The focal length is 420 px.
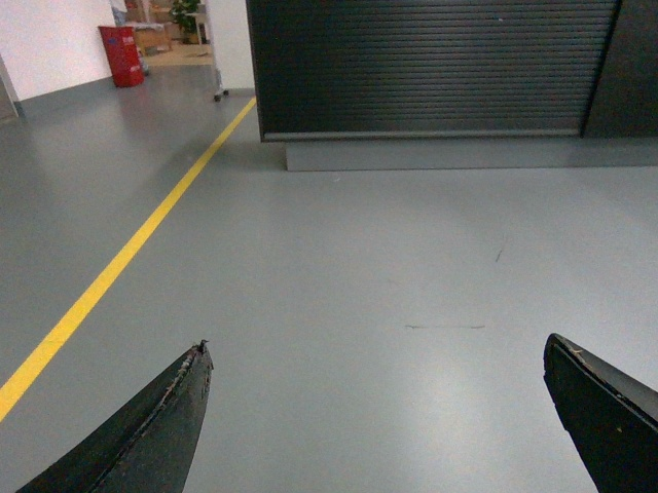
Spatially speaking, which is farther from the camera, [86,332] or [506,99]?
[506,99]

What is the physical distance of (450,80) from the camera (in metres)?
1.620

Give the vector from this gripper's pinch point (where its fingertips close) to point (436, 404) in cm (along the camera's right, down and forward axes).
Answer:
(17.7, 26.2, 67.7)

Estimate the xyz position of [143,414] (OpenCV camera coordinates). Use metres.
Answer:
(-0.036, 0.029, 0.075)

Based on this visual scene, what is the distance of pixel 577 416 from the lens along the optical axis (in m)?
0.087

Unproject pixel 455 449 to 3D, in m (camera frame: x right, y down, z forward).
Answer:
(0.201, 0.335, 0.700)

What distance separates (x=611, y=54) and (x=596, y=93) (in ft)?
0.463

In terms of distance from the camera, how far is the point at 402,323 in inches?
38.12

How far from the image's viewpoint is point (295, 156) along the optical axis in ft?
5.965

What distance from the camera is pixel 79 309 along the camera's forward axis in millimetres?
1029

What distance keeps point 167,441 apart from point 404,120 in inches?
68.79

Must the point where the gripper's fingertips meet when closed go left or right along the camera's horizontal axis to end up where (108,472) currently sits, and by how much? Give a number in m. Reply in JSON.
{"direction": "left", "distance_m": 0.044}

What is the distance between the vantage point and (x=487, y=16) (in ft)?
4.963

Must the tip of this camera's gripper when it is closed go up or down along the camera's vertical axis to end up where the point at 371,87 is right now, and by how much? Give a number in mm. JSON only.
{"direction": "up", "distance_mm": 685}

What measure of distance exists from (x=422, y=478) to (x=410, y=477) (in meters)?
0.018

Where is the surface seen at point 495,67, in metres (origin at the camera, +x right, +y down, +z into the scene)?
(0.611, -0.731, 1.598)

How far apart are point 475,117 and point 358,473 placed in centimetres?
147.7

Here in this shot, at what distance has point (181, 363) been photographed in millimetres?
89

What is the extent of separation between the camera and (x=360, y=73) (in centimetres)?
160.8

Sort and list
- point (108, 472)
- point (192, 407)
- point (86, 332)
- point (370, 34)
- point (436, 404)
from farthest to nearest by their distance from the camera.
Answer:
point (370, 34) > point (86, 332) > point (436, 404) > point (192, 407) > point (108, 472)

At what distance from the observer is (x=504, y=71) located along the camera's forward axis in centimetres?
160.5

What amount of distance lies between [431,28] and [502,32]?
0.269 meters

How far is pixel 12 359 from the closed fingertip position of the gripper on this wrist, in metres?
1.088

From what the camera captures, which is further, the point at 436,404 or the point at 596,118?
the point at 596,118

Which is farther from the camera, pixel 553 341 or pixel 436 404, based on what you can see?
pixel 436 404

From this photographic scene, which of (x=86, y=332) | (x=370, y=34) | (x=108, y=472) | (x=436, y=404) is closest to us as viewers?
(x=108, y=472)
